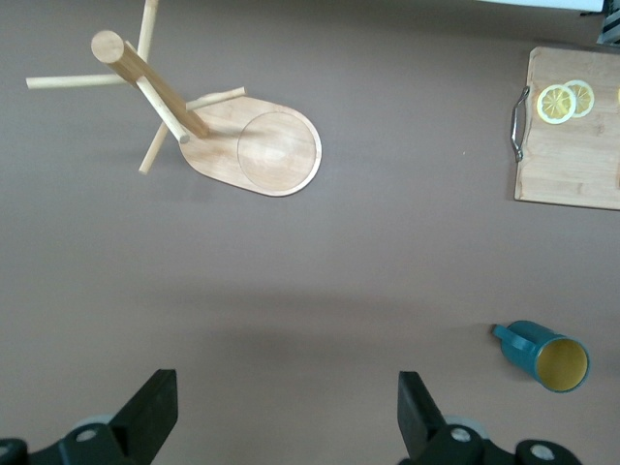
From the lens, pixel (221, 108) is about 22.1in away.
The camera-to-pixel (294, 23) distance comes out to 22.2in.
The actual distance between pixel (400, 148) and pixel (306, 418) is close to 18.0in.
